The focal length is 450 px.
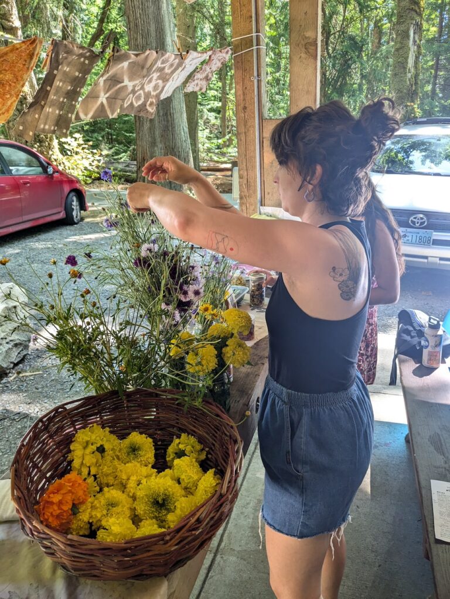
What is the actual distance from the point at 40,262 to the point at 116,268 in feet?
16.5

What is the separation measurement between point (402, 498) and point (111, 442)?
1.75 meters

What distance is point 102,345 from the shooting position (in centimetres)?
125

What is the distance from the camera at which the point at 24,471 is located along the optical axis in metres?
1.09

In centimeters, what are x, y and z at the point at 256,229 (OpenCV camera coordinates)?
(7, -16, 102)

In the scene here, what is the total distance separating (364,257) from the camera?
3.80 ft

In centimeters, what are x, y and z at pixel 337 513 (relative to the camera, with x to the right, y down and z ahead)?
(32, 61, 128)

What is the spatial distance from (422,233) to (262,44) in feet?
8.97

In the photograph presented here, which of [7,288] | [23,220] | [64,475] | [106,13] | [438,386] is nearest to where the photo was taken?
[64,475]

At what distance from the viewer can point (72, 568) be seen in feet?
2.97

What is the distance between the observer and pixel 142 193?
1252 mm

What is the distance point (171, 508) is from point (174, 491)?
4cm

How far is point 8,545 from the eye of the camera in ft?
3.57

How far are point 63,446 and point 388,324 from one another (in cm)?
384

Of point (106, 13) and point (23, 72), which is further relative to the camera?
point (106, 13)

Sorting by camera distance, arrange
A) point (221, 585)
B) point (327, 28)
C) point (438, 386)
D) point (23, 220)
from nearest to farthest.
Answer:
1. point (221, 585)
2. point (438, 386)
3. point (23, 220)
4. point (327, 28)

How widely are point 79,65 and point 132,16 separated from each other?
2189 millimetres

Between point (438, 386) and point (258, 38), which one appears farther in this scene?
point (258, 38)

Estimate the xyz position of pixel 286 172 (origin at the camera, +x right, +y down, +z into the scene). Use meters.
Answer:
(0.17, -0.36, 1.27)

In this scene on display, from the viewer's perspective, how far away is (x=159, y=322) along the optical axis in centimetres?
131

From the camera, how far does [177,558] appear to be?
3.03 feet

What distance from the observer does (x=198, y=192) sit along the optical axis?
1789mm

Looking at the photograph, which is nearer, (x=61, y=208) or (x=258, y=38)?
(x=258, y=38)
